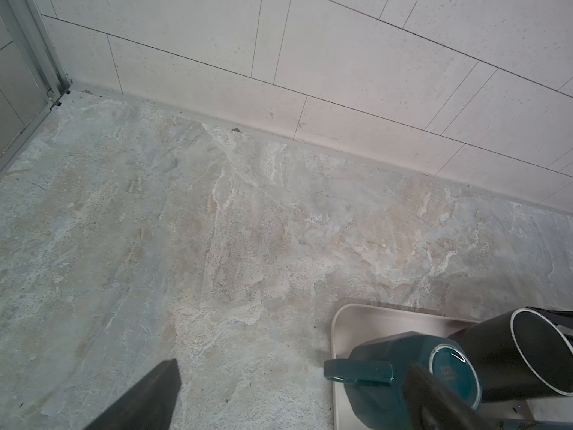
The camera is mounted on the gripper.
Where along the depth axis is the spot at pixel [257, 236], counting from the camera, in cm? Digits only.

35.0

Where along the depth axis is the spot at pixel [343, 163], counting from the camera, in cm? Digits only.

48.2

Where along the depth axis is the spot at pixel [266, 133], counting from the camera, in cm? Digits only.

48.9

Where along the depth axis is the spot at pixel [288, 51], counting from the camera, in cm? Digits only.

39.4

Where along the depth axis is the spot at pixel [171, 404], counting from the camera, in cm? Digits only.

8.4

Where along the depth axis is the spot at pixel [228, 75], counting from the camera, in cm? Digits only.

42.4

